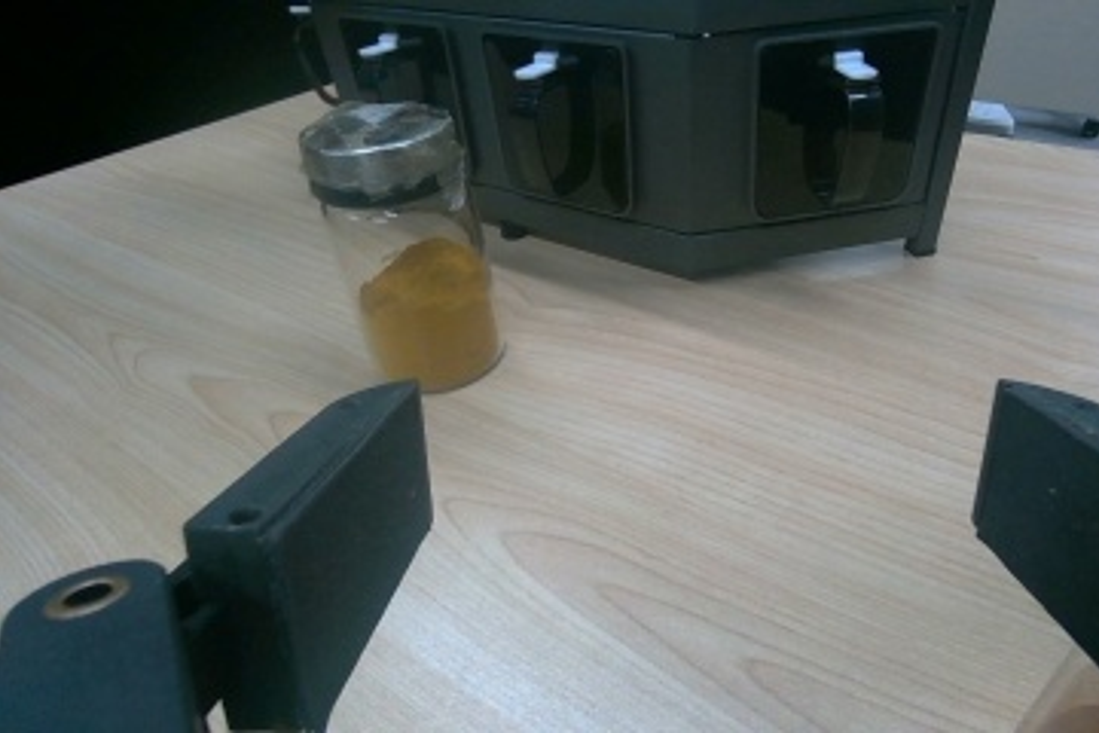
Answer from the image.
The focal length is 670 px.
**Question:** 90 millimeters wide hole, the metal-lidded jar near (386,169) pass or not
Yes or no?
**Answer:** Yes.

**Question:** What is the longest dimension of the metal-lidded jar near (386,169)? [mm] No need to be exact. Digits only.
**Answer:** 117

